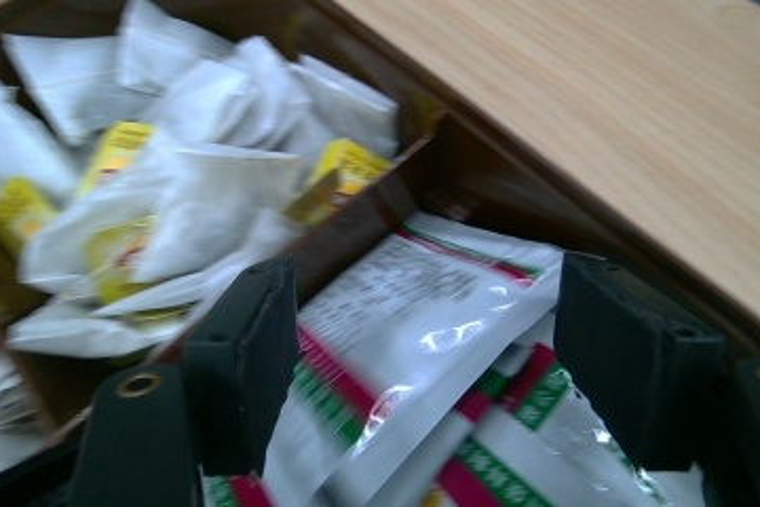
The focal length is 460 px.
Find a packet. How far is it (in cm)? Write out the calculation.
Location: (408, 326)
Endpoints: (264, 480), (495, 235)
Span in pixels = √((495 − 264)² + (480 − 235)²) = 337 px
True span ≈ 8.3 cm
Depth = focal length × true span ÷ span in pixels = 460 × 8.3 ÷ 337 = 11.3 cm
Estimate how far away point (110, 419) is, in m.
0.057
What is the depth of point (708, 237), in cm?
17.4
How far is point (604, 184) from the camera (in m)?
0.185
